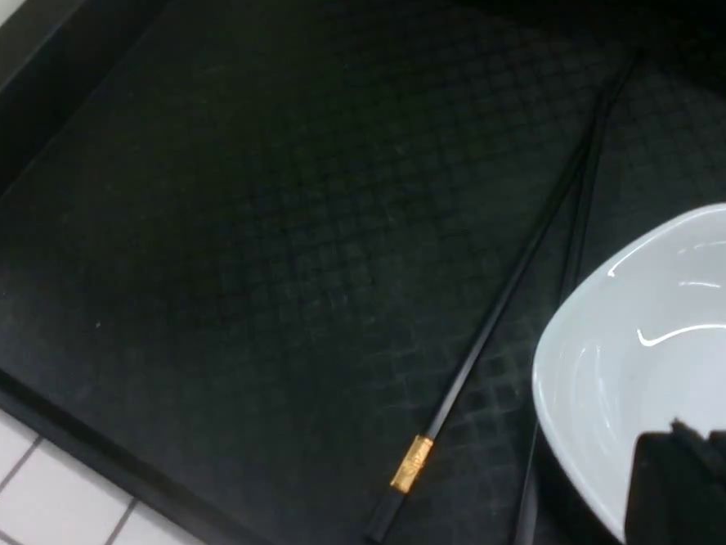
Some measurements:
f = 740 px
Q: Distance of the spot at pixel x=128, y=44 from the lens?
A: ~37.5 centimetres
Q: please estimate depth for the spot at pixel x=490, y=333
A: ~28.5 centimetres
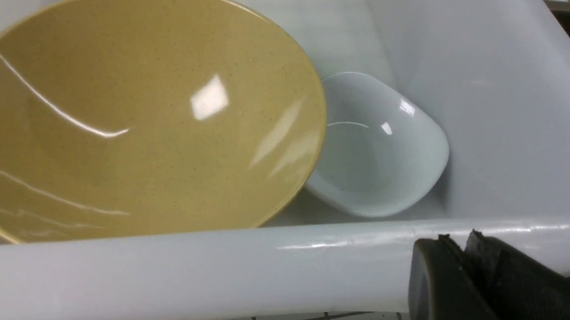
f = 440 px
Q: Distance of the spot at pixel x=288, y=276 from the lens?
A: ~15.8 centimetres
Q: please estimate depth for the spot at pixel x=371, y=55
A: ~45.1 centimetres
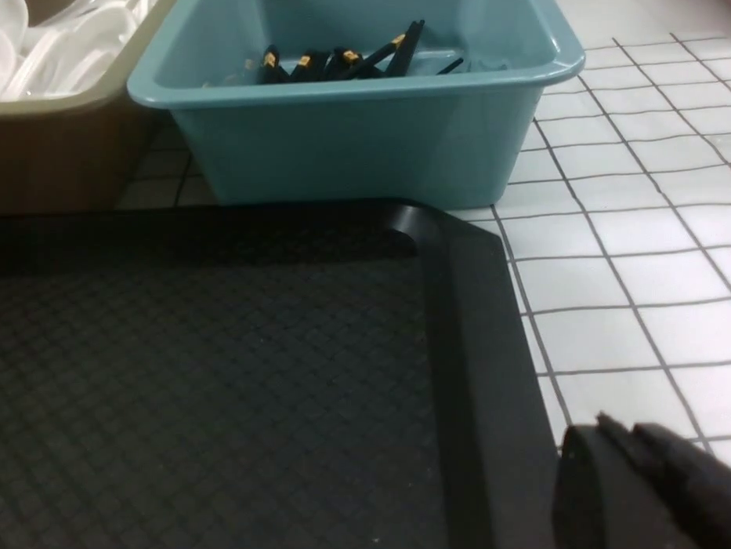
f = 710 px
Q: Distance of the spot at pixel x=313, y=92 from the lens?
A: ~34.3 centimetres
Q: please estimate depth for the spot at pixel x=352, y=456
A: ~27.8 centimetres
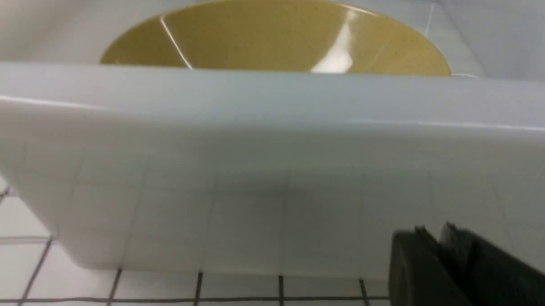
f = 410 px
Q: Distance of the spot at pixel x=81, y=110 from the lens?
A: ~12.9 centimetres
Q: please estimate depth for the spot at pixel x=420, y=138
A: ~12.1 centimetres
